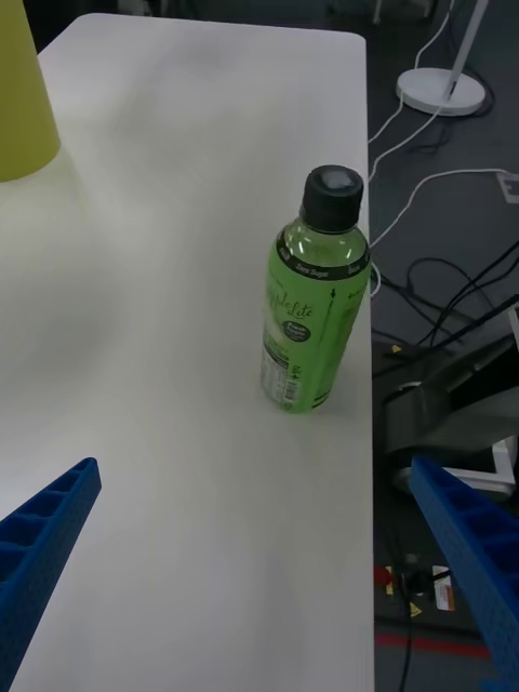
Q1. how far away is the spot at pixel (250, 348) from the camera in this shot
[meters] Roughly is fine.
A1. 0.41

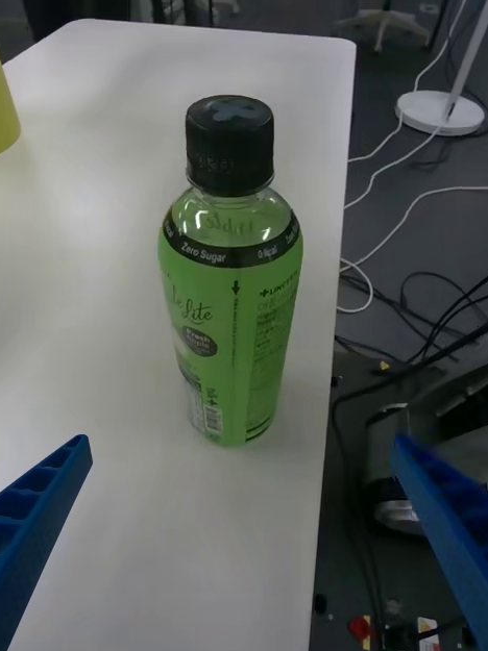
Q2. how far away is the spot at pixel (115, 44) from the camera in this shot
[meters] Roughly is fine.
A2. 0.79

